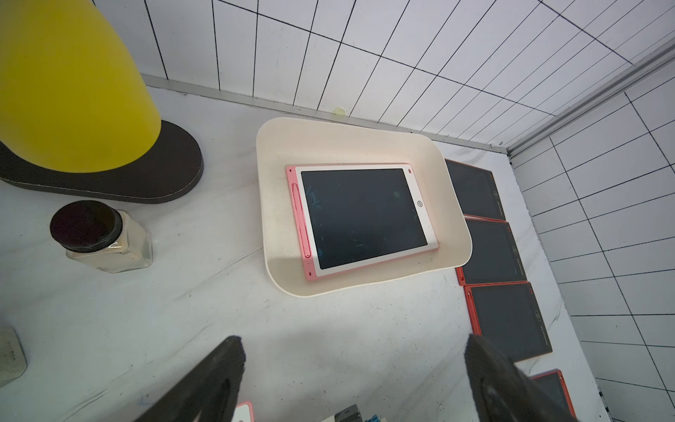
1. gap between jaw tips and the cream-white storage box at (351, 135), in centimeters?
38.3 cm.
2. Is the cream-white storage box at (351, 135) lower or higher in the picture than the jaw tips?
Higher.
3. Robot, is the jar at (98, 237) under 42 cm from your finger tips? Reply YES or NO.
YES.
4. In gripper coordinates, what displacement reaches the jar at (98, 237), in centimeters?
Left by 22.1 cm, down by 2.6 cm, forward by 11.5 cm.
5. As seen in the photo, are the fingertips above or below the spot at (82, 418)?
Above.
